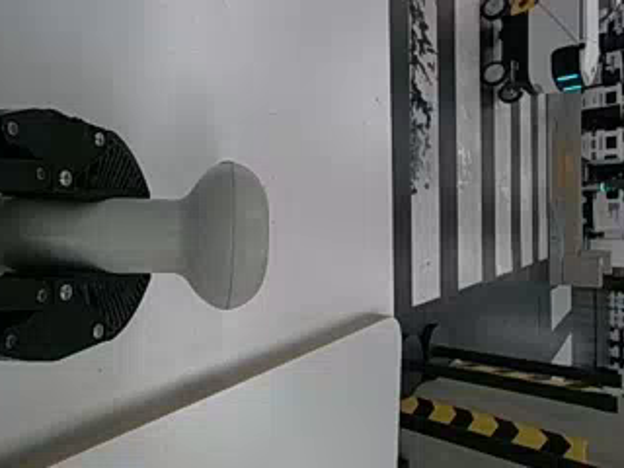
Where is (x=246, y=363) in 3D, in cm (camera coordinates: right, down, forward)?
(-5.1, 10.1, 32.7)

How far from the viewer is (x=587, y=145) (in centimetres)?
785.6

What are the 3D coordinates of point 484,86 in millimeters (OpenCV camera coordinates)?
(1373, -1180, 3468)

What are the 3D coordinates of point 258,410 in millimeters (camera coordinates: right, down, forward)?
(-40, 131, 312)

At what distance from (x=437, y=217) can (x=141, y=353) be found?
8.436ft

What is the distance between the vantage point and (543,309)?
5.397 metres

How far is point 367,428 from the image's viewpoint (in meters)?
0.443

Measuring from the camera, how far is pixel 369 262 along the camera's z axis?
0.477 m

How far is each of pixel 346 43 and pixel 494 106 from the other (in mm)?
3671

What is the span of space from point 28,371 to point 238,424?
146 millimetres

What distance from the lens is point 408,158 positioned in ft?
7.684

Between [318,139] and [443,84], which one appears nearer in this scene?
[318,139]

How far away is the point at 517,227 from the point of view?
4.341 metres

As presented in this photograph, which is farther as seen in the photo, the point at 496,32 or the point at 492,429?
the point at 496,32

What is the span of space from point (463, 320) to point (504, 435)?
115.6 centimetres

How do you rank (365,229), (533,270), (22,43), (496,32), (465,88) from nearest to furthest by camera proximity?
(22,43) < (365,229) < (465,88) < (496,32) < (533,270)

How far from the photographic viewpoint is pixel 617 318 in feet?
36.180

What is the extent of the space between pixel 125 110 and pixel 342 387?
30.4 centimetres

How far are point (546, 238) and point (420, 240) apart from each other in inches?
156.45

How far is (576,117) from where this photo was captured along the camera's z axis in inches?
280.62

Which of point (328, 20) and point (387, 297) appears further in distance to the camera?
point (387, 297)

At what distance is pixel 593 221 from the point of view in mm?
8130

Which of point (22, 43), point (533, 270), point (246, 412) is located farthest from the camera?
point (533, 270)
